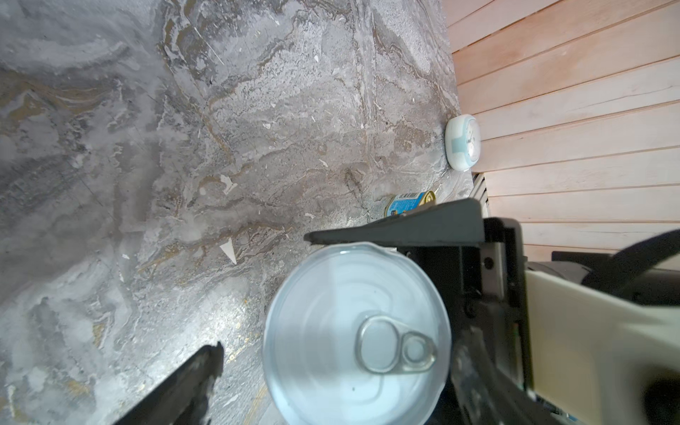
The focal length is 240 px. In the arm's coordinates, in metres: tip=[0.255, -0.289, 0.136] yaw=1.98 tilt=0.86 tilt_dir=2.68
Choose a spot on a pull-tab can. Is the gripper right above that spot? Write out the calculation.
Pull-tab can: at (353, 331)
Spot straight below the gripper: (331, 357)
Offset right in the picture ≈ 0.006 m
Offset up in the picture ≈ 0.009 m
Picture right, in the arm's axes = (cos(yaw), sin(yaw)) = (cos(1.98), sin(1.98)) = (-0.398, 0.917)
Picture up, in the arm's axes = (-sin(yaw), cos(yaw)) = (-0.917, -0.398)
Move = offset right × picture right + offset up × picture up = 0.006 × (-0.398, 0.917) + 0.009 × (-0.917, -0.398) = (-0.011, 0.002) m
Target = tip + move = (0.255, -0.289) + (-0.011, 0.002) = (0.244, -0.287) m
Length of the move = √((-0.011)² + 0.002²) = 0.011 m
Lined up (within 0.02 m)? 0.011 < 0.02, so yes
